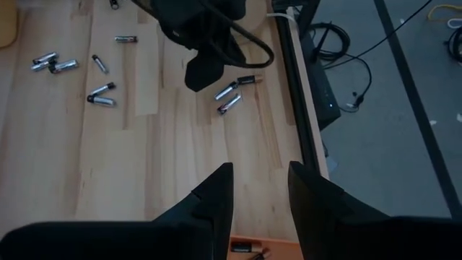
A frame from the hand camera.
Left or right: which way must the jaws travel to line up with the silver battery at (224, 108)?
left
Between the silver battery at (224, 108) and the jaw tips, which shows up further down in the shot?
the jaw tips
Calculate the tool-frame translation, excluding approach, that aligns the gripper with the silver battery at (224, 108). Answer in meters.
0.027 to the left / 0.059 down
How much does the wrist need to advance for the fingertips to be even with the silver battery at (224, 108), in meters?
0.325
